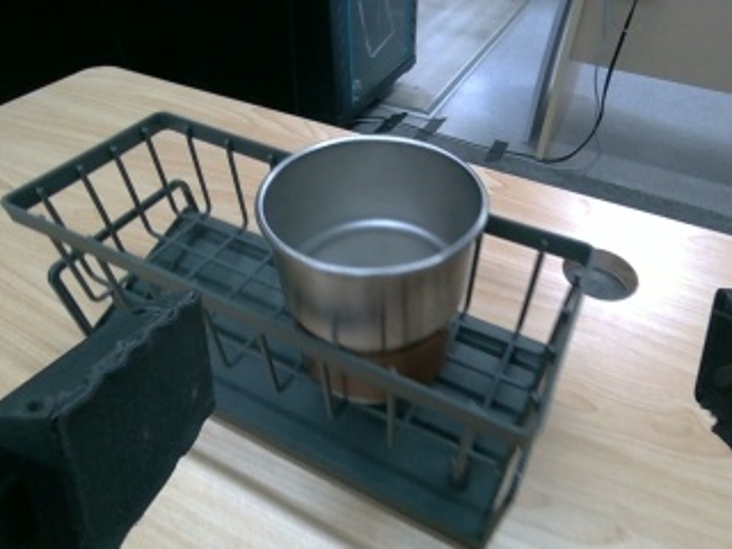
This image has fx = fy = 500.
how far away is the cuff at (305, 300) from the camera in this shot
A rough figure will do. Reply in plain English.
This photo doesn't show any cuff.
What is the distance between the camera and the steel cup at (371, 257)? A rough figure will do. Reply in plain English.
The camera depth at the steel cup at (371, 257) is 21 cm.
